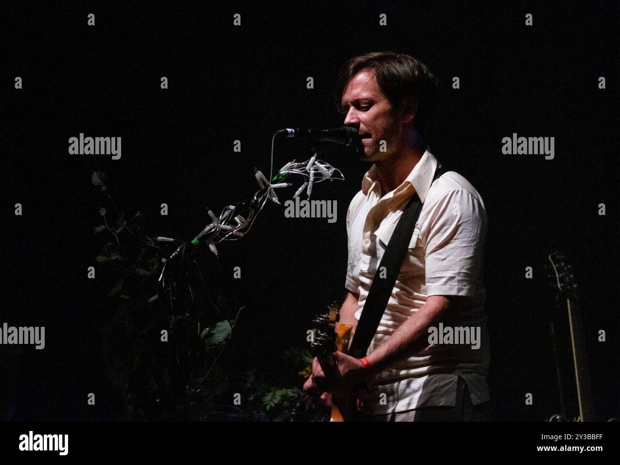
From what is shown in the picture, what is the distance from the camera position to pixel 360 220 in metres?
3.11

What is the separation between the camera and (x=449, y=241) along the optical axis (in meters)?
2.77

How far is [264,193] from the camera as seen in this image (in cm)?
316

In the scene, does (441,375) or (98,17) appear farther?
(98,17)

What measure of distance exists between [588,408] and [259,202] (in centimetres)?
160

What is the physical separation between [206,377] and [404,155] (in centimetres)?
124

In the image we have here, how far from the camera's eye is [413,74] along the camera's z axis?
307 cm

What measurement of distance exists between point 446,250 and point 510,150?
28.3 inches

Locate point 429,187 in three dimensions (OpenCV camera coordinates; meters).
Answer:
(0.46, -0.17, 2.90)

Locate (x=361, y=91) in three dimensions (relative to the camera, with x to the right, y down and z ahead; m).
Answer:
(0.21, -0.58, 3.05)

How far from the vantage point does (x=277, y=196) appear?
3.27 meters

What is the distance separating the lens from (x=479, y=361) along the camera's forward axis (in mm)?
2896

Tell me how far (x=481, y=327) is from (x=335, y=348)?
58cm

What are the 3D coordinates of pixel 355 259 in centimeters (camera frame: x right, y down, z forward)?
(19, 11, 308)

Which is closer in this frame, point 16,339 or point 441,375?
point 441,375

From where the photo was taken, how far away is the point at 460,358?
2.86m

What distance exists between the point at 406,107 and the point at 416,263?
652mm

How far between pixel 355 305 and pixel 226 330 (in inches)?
22.4

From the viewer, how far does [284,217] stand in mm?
3283
